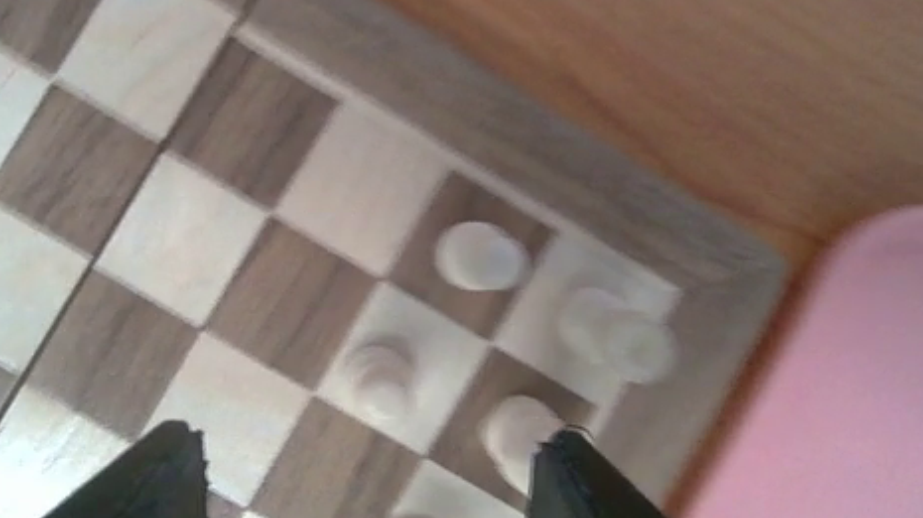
Which side would I find the pink tray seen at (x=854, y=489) on relative to my fingers, left or right? Answer in a sentence.
Answer: It's right for the pink tray.
If the gripper moves 12 cm in the direction it points, is it still short of the pink tray, or not?
Answer: No.
In the image seen by the wrist camera, must the arm shift upward or downward to aim at the pink tray? Tell me briefly.
Answer: Direction: down.
